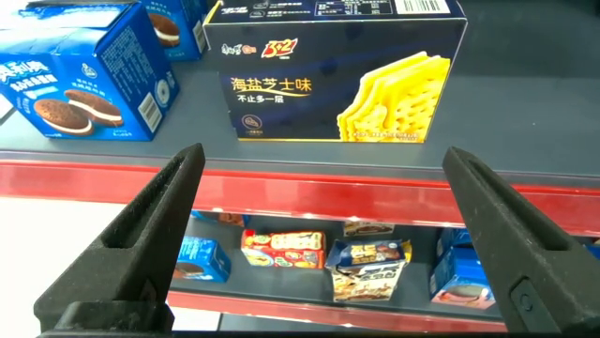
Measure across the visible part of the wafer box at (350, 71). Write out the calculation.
Actual size ≈ 15.3 cm
Opposite edges: (219, 71), (449, 71)
Apparent size = 449 - 219 = 230 px
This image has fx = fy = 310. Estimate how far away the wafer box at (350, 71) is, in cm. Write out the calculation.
Depth = focal length * actual size / apparent size = 310 * 15.3 / 230 = 20.6 cm
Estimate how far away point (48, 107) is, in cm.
25.1
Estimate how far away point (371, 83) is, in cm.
21.0
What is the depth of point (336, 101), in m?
0.225
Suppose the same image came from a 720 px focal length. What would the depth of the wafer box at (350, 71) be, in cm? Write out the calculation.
Depth = focal length * actual size / apparent size = 720 * 15.3 / 230 = 47.9 cm
